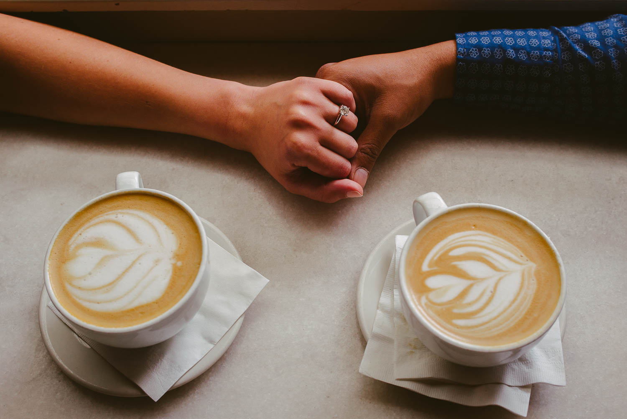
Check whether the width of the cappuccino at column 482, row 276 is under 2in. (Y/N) N
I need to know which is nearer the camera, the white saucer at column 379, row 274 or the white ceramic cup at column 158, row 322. the white ceramic cup
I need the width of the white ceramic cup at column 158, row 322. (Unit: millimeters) 110mm
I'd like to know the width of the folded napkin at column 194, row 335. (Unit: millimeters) 117mm
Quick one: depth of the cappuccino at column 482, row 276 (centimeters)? 39cm
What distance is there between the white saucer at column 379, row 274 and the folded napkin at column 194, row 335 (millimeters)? 140mm
